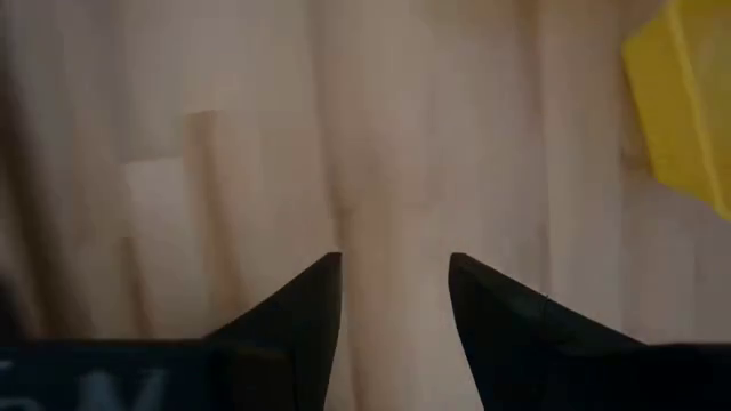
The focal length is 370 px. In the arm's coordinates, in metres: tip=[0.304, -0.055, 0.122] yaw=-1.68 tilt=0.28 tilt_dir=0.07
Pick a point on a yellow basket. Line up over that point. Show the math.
Yellow basket: pixel (687, 103)
Going straight down, the gripper lands at: (395, 221)
Error right in the image ≈ 0.152 m
Error up in the image ≈ 0.067 m
Image right, in the arm's axes = (cos(yaw), sin(yaw)) = (cos(-1.68), sin(-1.68)) = (-0.109, -0.994)
Image up, in the arm's axes = (-sin(yaw), cos(yaw)) = (0.994, -0.109)
Move = error right × image right + error up × image up = 0.152 × (-0.109, -0.994) + 0.067 × (0.994, -0.109) = (0.050, -0.158) m
Goal = tip + move = (0.304, -0.055) + (0.050, -0.158) = (0.354, -0.213) m
Length of the move = √(0.050² + (-0.158)²) = 0.166 m
Lined up to begin with (within 0.02 m)? 0.166 ≥ 0.02, so no
